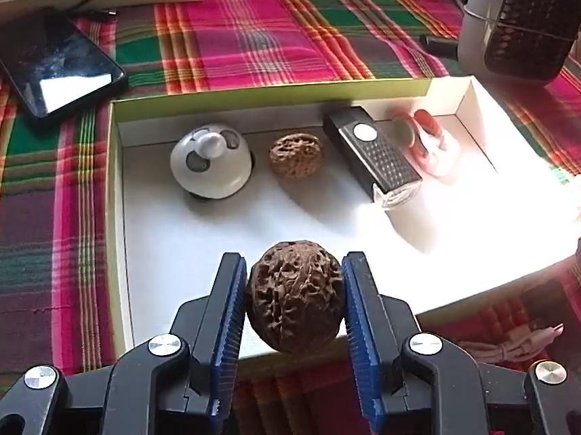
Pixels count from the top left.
> To bring the cloth at <5, 289> to the white round gadget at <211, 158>, should the robot move it toward the left or the right side of the image?
Right
> State which way the black phone must move sideways for it to be horizontally centred in the photo.
Right
> Regarding the picture, is the white round gadget down or up from the black phone?
Down
> When the black phone is moved over to the cloth at <5, 289>, does it end up farther from the camera or closer to it?
Closer
